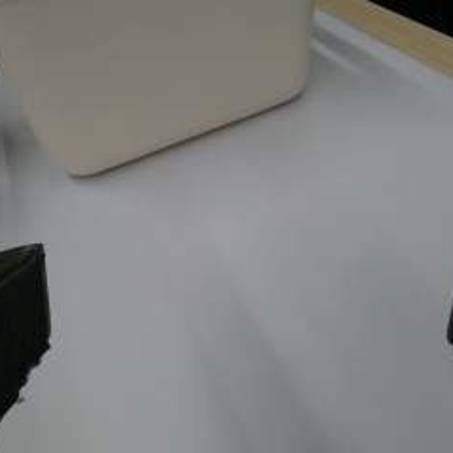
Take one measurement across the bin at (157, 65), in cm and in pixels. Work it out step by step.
Physical span ≈ 23.8 cm
Edges: (12, 87), (302, 87)
Span in the image = 302 - 12 = 290 px
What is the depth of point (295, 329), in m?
0.234
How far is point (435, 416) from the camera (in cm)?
19.4
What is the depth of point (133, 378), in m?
0.230
